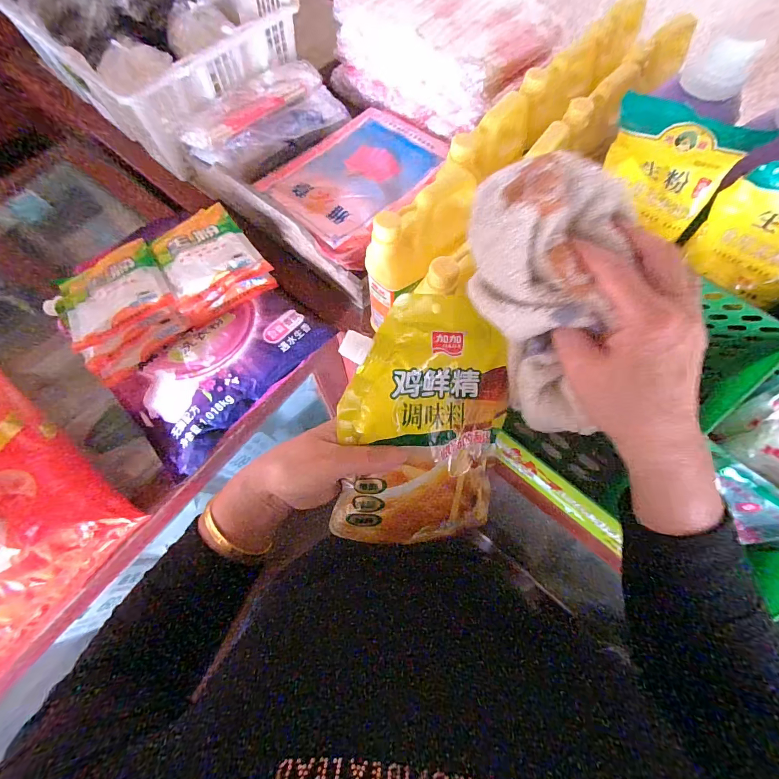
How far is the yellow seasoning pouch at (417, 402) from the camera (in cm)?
30.8
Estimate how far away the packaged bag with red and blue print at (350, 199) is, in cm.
62.7
